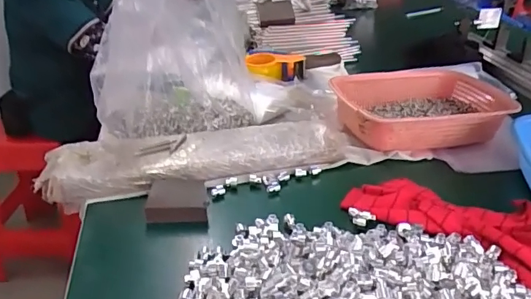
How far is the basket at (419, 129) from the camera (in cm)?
87.0
